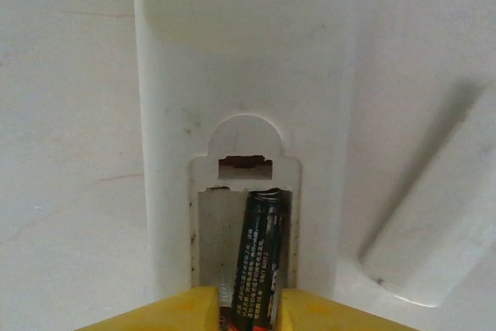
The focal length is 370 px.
Someone directly behind the camera, looking where it looks, wants to face the loose white cover at (457,223). Should they turn left or right? right
Would the centre of the photo get closer to the loose white cover at (457,223) if the loose white cover at (457,223) were nudged slightly rightward? no
